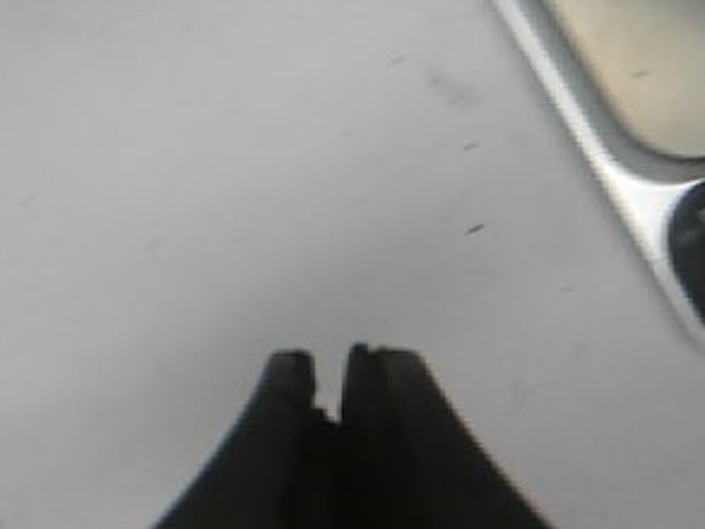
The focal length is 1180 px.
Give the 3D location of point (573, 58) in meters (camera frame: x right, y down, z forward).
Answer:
(0.054, -0.050, 0.283)

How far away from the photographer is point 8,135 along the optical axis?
0.318m

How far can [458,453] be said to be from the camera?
3.82 inches

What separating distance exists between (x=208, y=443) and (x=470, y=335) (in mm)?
76

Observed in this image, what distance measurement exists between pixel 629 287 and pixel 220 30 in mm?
131

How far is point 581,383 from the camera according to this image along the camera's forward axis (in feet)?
1.050

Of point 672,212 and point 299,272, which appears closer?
point 672,212

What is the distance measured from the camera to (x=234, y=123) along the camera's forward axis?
1.046ft

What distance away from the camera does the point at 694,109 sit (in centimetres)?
28.3

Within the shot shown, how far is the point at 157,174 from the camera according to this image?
319mm

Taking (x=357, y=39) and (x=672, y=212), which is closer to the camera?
(x=672, y=212)

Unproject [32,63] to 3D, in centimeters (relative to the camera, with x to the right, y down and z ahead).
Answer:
(-8.7, -5.5, 31.8)

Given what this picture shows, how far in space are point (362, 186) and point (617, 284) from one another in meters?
0.074

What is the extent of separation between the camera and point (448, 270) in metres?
0.319

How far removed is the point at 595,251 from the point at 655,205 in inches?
1.03

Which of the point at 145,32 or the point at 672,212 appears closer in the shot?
the point at 672,212

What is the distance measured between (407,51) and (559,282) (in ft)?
0.246

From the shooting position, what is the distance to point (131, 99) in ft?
1.045

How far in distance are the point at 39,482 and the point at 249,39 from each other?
131 mm

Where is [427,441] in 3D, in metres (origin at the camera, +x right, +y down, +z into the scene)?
(0.006, 0.014, 0.098)

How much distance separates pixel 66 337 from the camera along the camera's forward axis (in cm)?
31.9
